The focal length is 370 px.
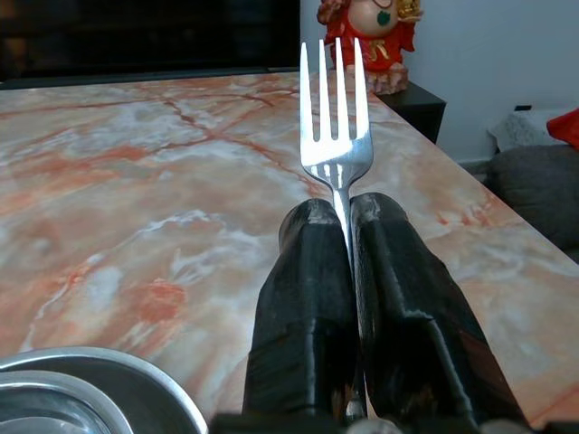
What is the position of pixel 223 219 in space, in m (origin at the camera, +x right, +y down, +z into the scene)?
(-0.065, 0.004, 0.356)

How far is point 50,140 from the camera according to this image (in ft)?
1.70

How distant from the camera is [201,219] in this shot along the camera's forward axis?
0.36m

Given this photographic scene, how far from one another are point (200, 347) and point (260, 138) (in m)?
0.34

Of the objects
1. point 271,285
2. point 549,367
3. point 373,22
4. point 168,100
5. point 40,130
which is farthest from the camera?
point 373,22

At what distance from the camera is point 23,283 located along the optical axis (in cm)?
28.9

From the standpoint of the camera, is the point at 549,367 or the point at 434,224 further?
the point at 434,224

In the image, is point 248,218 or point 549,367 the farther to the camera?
point 248,218

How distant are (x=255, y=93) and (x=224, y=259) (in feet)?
1.53

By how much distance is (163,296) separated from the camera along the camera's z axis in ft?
0.91

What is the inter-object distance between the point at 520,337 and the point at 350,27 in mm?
1131

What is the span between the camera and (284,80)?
29.90 inches

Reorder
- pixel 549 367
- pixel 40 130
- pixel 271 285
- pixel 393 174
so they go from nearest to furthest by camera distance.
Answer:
1. pixel 271 285
2. pixel 549 367
3. pixel 393 174
4. pixel 40 130

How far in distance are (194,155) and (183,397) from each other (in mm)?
341

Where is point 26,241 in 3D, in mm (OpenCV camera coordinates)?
(-243, 25, 332)

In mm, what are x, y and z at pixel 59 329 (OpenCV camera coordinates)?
(-162, 80, 253)

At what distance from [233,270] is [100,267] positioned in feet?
0.37

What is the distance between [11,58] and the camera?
1.09 meters

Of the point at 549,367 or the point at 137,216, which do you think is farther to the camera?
the point at 137,216

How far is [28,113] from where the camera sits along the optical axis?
24.37 inches

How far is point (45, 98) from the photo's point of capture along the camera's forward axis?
69.1 centimetres

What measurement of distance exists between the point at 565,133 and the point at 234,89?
801 millimetres

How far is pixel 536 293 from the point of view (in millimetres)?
277
